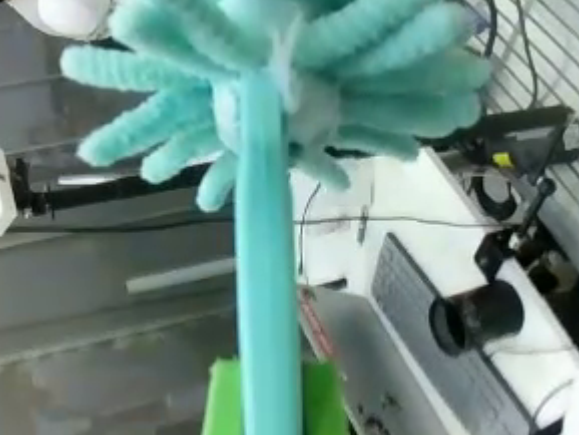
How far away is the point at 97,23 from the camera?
39.05 inches

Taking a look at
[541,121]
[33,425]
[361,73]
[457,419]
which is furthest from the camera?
[33,425]

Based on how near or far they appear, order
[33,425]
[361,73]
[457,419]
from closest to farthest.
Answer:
[361,73] < [457,419] < [33,425]

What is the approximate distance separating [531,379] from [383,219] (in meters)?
0.374

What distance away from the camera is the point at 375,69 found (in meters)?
0.142

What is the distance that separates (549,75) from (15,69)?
3633 millimetres

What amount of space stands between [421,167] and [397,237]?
0.468 feet

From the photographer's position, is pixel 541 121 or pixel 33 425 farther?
pixel 33 425

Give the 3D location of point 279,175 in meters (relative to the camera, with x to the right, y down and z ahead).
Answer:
(-0.002, -0.008, 0.129)

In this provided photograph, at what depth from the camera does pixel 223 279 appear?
10.683ft

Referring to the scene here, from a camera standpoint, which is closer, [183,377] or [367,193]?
[367,193]

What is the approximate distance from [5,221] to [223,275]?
278.1 cm

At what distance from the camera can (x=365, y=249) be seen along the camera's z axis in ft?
4.043

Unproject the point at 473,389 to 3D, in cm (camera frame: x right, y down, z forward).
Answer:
(26.6, 24.5, 99.3)

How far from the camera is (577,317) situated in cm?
88.5

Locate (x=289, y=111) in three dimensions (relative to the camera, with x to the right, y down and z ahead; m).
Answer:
(0.000, -0.020, 0.137)

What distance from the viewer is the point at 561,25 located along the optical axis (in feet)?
2.840

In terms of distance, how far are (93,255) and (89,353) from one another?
0.510 meters

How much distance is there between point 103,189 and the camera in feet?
1.869

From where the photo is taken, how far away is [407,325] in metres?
1.138

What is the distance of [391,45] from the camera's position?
14.0cm

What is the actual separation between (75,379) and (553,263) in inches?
90.27

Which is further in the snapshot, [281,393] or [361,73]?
[361,73]
